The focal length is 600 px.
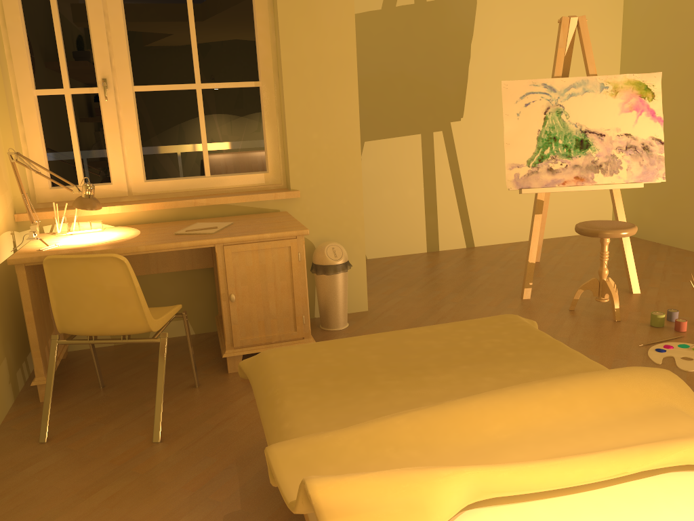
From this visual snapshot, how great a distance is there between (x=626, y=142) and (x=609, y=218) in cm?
222

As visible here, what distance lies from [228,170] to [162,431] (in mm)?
1725

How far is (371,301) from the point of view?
165 inches

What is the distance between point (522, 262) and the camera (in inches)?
198

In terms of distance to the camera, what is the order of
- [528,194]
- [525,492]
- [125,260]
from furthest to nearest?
[528,194] > [125,260] > [525,492]

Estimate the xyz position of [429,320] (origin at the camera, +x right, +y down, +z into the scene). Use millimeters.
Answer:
(515, 375, 3757)

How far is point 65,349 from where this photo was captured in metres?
3.29

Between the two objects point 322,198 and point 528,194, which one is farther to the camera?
point 528,194

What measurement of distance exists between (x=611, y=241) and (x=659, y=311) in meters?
2.02

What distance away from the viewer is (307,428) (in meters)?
1.69

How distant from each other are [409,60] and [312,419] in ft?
13.4

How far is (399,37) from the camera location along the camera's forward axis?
5.07 meters

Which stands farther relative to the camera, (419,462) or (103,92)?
(103,92)

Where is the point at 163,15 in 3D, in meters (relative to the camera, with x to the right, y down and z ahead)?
(-1.05, -1.40, 3.44)

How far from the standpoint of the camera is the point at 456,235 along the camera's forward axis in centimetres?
561

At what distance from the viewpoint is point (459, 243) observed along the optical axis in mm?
5637

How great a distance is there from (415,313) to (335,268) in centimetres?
69

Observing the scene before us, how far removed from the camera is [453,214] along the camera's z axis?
18.2 feet

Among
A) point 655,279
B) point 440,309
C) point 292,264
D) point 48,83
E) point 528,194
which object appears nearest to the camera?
point 292,264

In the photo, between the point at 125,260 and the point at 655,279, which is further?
the point at 655,279

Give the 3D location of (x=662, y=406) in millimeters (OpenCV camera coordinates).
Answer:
(899, 414, 1713)

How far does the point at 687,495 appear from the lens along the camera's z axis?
1381 millimetres

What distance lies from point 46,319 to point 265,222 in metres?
1.22
